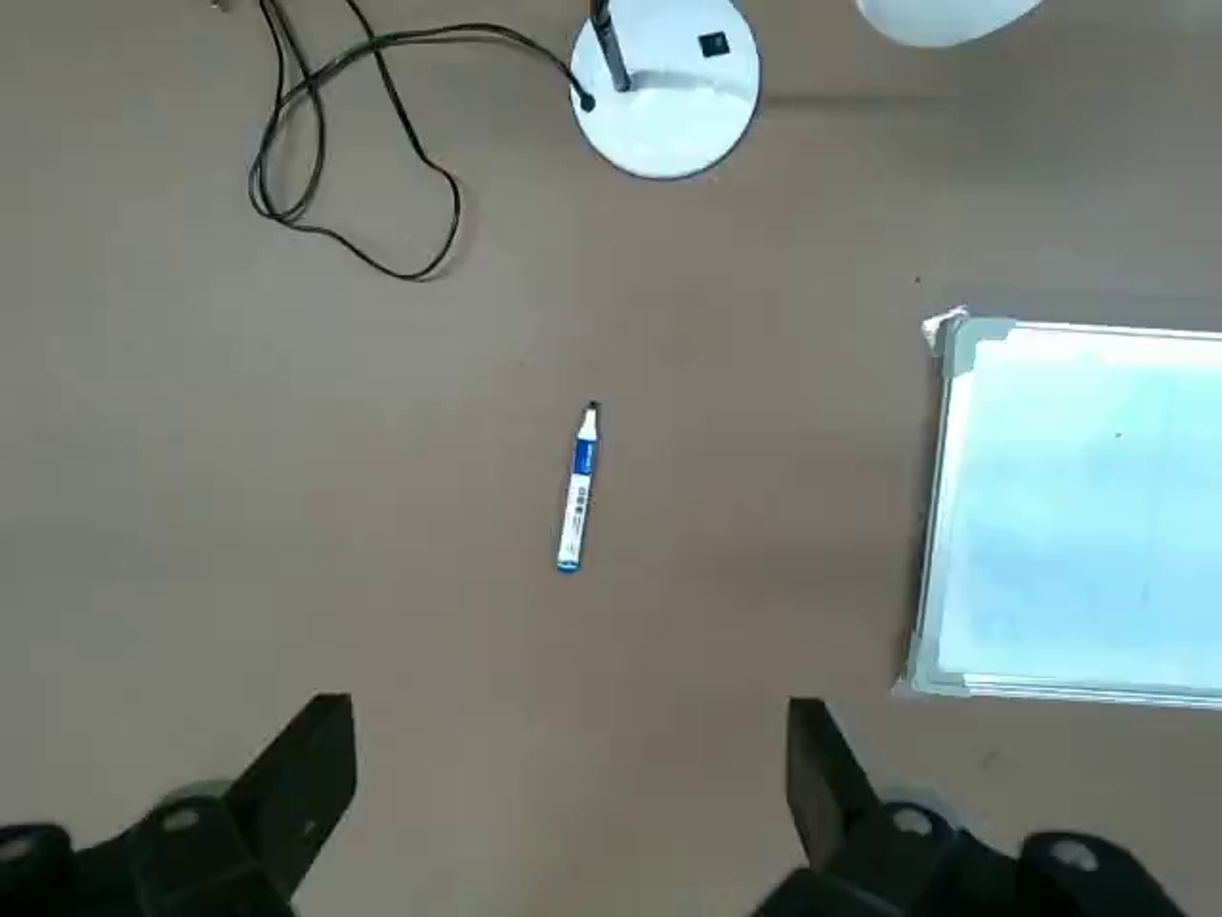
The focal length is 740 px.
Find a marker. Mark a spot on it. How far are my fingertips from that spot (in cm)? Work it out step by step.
Where the fingertips would meet: pixel (575, 709), depth ≈ 15.6 cm
Marker: pixel (579, 490), depth ≈ 57.9 cm
Ahead = object depth − fingertip depth = 57.9 − 15.6 = 42.3 cm
Right of the fingertips ≈ -1.9 cm
Down from the fingertips ≈ -3.4 cm
Distance = √(ahead² + right² + down²) = √(42.3² + (-1.9)² + (-3.4)²) = 42.5 cm
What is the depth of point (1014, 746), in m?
0.601
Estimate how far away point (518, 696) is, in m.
0.611
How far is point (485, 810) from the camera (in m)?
0.623
